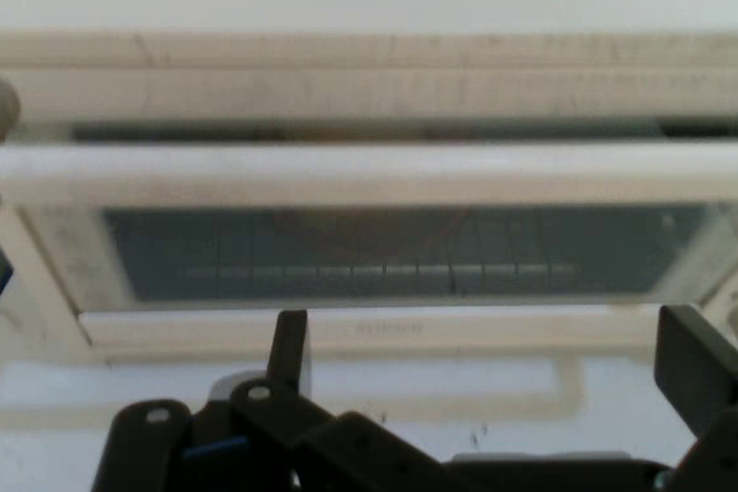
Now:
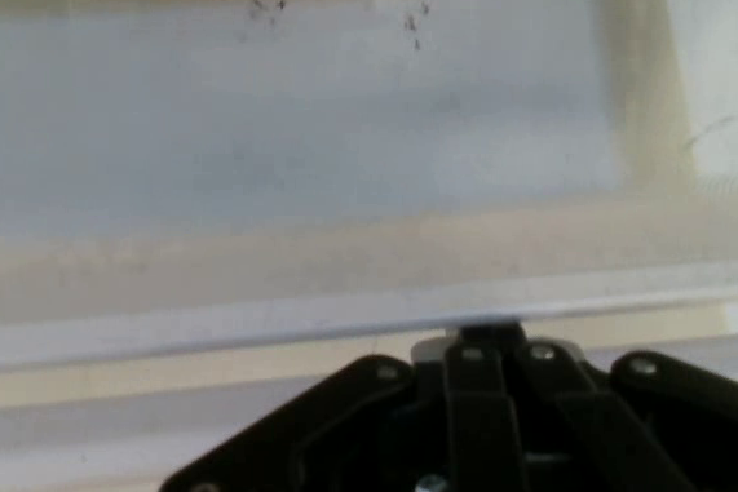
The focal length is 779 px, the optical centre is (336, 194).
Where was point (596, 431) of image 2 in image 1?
on the gripper
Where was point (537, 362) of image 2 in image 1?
on the gripper
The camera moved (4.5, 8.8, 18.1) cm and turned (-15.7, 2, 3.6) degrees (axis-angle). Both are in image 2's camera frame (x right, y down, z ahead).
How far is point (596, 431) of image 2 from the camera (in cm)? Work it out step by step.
In image 1: it moves with the camera, so can't triangulate
Depth ≈ 10.7 cm
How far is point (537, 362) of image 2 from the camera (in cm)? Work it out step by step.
In image 1: it moves with the camera, so can't triangulate
Depth ≈ 13.4 cm
